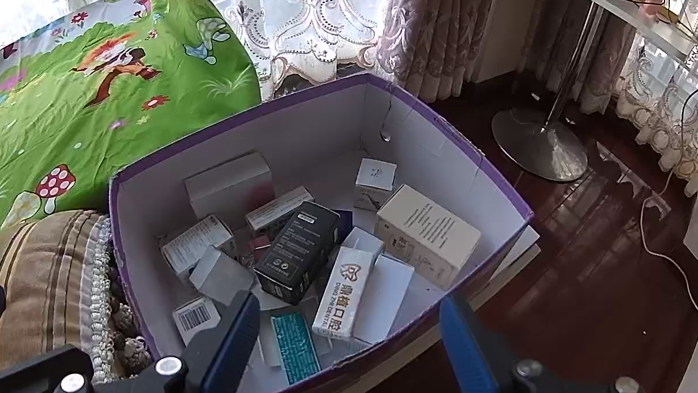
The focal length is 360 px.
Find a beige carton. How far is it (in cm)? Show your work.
Pixel: (426, 231)
Edges: (380, 207), (465, 263)
Apparent span = √((465 - 380)² + (263 - 207)²) = 102 px
Real span ≈ 9.6 cm
Depth = focal length · real span / apparent span = 360 · 9.6 / 102 = 33.9 cm
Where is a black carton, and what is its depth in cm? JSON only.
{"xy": [296, 251], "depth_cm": 29.1}
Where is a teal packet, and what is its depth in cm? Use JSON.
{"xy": [295, 346], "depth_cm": 27.3}
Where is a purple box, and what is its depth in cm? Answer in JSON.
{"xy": [461, 144], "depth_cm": 31.9}
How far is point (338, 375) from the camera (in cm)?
20.5
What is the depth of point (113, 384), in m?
0.066
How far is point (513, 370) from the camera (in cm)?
7.3
